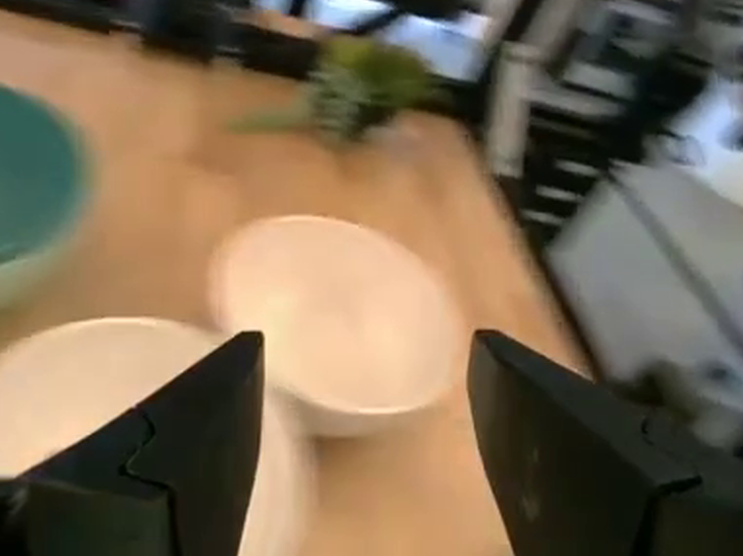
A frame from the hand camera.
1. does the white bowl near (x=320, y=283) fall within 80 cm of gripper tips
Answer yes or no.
yes
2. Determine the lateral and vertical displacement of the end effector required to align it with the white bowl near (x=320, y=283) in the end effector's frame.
right: 0.1 cm; down: 12.1 cm
